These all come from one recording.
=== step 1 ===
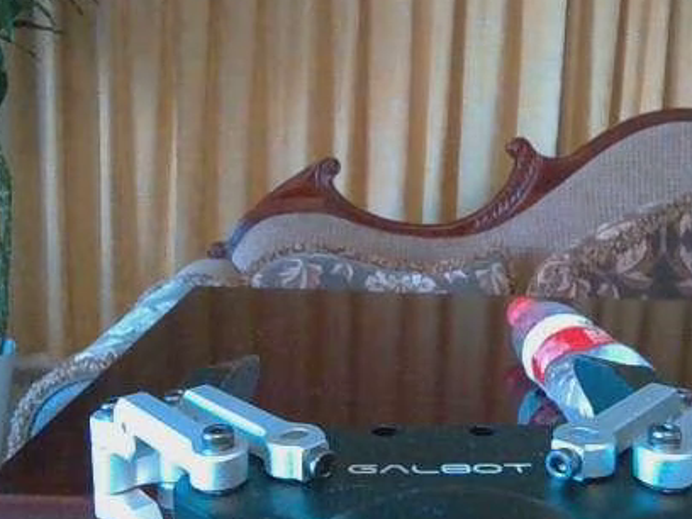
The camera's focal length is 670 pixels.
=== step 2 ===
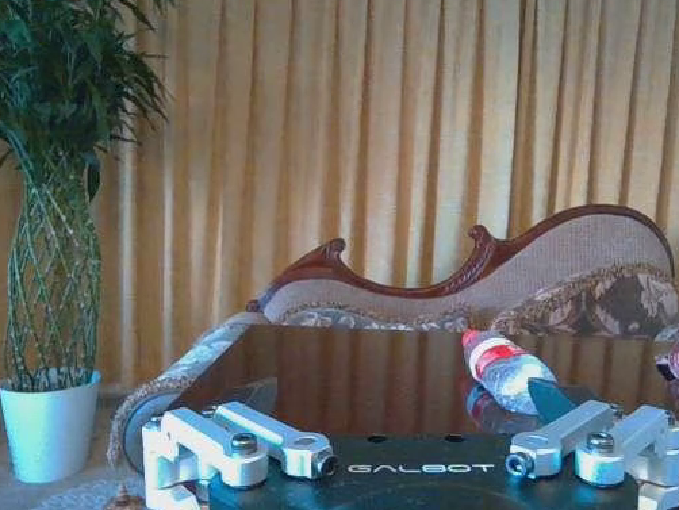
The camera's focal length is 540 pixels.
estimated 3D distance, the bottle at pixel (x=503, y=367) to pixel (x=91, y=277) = 185 centimetres
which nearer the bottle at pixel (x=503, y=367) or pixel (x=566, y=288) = the bottle at pixel (x=503, y=367)
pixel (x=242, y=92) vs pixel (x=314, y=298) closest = pixel (x=314, y=298)
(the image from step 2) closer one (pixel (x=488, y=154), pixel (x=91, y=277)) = pixel (x=91, y=277)
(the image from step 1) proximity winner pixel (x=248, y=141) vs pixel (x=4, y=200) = pixel (x=4, y=200)
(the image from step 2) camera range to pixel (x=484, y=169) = 257 centimetres
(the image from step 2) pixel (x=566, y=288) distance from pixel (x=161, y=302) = 186 centimetres
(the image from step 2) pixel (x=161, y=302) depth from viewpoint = 265 centimetres
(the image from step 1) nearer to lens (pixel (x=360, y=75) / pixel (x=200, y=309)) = pixel (x=200, y=309)
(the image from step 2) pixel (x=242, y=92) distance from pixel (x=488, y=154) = 122 centimetres
